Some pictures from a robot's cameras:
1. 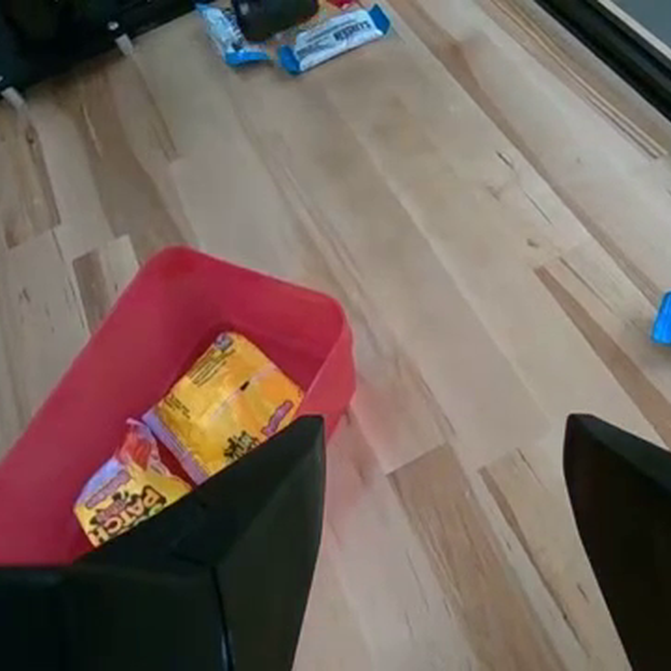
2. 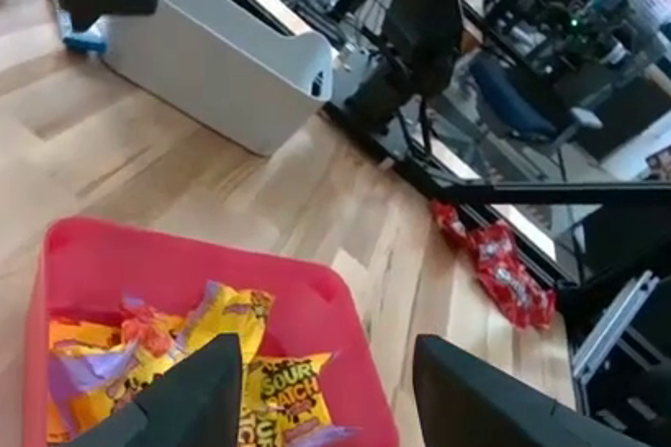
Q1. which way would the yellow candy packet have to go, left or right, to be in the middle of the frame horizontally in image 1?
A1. Right.

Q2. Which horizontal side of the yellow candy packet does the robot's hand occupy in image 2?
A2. Right.

